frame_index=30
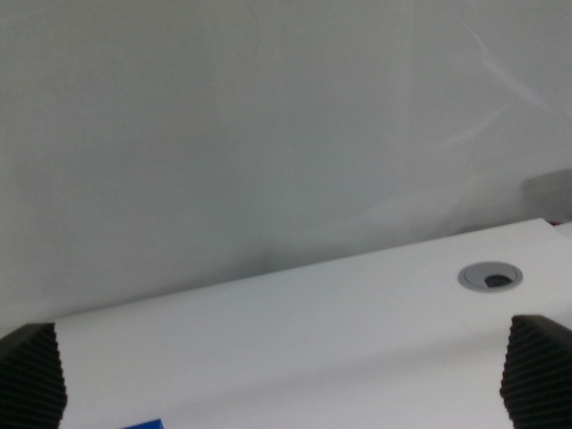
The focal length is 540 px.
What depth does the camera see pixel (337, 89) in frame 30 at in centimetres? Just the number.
57.9

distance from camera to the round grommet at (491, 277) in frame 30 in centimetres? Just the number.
54.0

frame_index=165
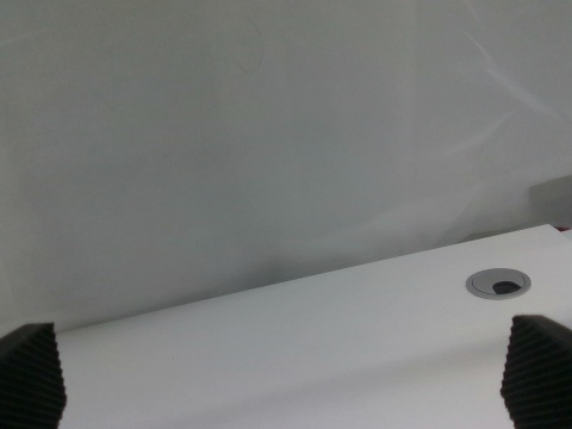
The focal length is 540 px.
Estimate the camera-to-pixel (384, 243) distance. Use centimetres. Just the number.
65.6

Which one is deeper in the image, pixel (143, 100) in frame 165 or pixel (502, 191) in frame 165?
pixel (502, 191) in frame 165

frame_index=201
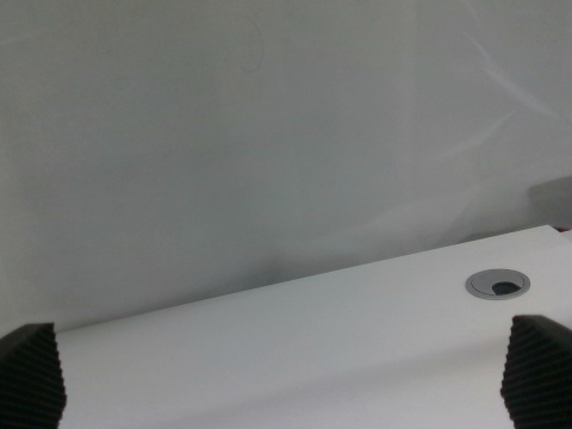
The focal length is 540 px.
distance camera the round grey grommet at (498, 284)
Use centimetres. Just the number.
54.0

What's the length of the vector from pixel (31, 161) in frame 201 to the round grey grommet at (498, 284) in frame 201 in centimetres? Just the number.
48.6

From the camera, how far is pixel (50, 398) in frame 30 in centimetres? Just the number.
10.9

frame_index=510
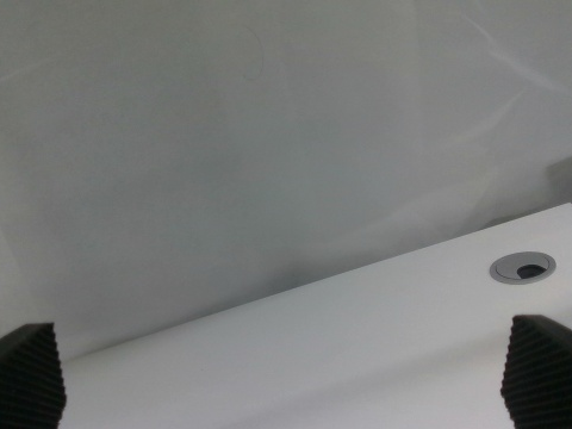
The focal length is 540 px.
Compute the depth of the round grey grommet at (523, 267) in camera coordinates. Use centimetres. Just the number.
53.7

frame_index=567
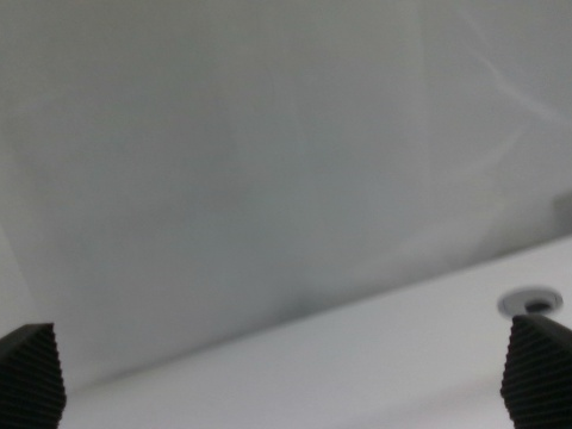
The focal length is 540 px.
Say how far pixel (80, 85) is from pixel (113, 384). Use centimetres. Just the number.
33.8

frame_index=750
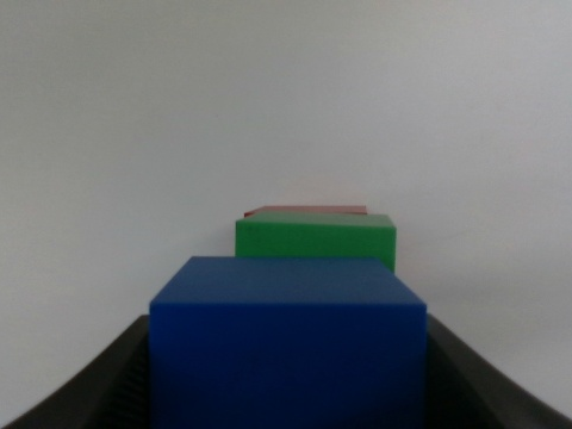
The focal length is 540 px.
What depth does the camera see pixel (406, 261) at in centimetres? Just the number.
26.0

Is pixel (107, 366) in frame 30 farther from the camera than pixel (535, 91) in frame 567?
nope

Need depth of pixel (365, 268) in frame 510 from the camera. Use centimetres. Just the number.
61.4

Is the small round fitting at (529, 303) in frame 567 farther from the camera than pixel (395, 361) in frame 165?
yep

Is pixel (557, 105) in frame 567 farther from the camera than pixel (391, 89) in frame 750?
yep

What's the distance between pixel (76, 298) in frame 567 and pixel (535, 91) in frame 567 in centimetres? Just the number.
57.3

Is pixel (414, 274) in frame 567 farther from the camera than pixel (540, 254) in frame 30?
yep

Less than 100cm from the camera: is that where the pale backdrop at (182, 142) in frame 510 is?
yep

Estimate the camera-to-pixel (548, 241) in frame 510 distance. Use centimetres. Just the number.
57.0

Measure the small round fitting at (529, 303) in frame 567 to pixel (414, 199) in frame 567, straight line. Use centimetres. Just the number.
16.7

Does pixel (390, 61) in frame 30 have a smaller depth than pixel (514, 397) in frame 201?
nope

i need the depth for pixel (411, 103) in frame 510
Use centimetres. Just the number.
60.5

